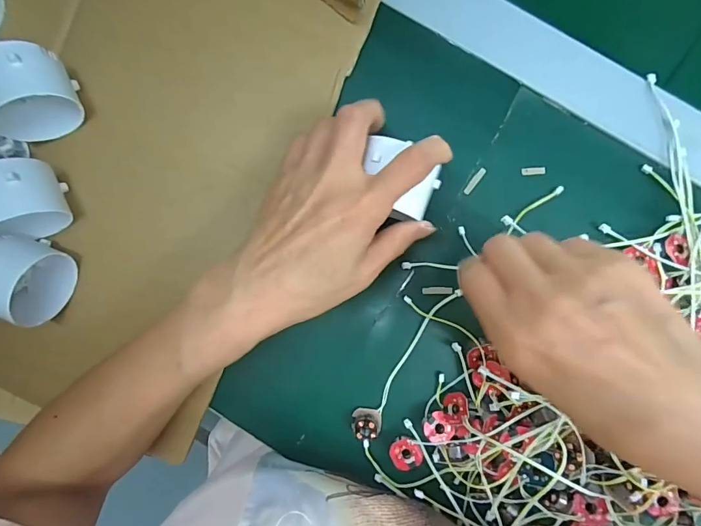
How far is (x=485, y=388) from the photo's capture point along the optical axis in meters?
0.255

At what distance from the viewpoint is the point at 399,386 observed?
27.8cm

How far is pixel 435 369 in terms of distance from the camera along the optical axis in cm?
27.7

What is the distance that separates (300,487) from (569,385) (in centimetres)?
14.1

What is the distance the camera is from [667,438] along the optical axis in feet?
0.501

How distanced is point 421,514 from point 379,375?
0.083 metres

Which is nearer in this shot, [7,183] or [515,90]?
[7,183]

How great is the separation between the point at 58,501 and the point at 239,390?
11.2 cm

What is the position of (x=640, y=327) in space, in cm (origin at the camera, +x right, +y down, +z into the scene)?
(11.0, 2.4, 16.2)

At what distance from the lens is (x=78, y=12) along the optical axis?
26.7 centimetres

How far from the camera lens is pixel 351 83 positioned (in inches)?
10.51

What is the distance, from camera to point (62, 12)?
265 mm

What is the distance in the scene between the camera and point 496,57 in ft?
0.880

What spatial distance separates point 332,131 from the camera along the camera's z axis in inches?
8.46

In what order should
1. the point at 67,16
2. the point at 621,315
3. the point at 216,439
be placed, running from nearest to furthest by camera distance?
the point at 621,315, the point at 67,16, the point at 216,439

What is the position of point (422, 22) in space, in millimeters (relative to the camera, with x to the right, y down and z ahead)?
(46, -155, 268)

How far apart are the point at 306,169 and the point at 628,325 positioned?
0.160m

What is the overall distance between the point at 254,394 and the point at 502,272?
0.178m

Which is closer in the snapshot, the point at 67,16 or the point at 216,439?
the point at 67,16

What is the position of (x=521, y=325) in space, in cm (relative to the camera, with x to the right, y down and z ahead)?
(7.2, 2.7, 17.8)

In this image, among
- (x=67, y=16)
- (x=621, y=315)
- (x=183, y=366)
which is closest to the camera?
(x=621, y=315)

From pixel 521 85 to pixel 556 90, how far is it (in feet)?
0.075

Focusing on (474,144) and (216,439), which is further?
(216,439)
